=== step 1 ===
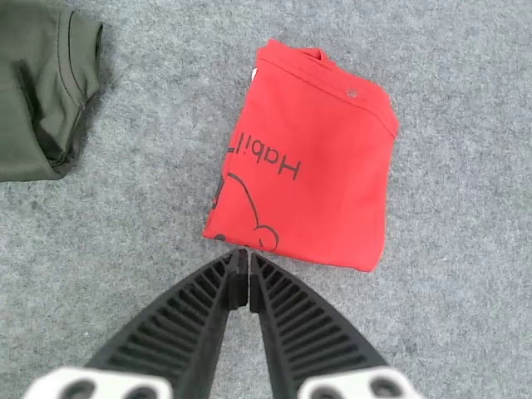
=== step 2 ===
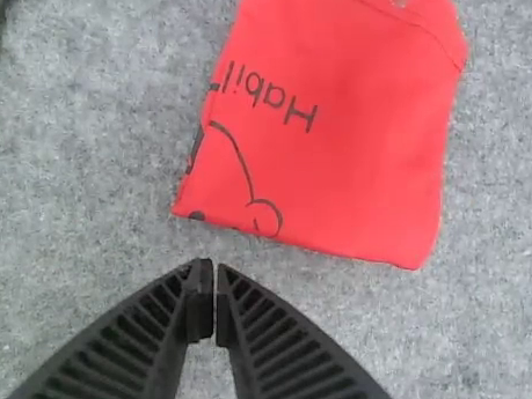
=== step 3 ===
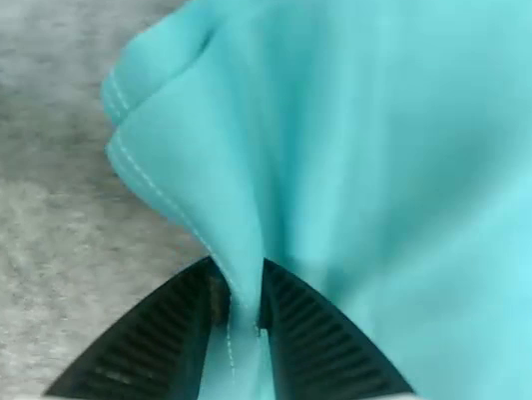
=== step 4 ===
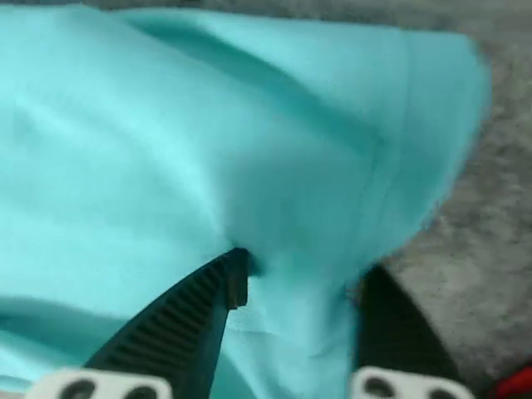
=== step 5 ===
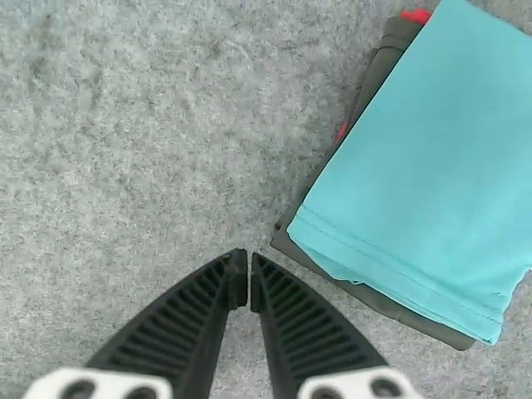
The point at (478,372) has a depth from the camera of 31.0 cm.
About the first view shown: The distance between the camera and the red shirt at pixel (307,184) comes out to 31.7 cm.
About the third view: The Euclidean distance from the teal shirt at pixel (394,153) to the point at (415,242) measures 2.8 cm.
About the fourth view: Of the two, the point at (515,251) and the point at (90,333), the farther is the point at (90,333).
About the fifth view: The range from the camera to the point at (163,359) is 8.2 cm.
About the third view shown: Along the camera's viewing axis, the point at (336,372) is 8.8 cm out.
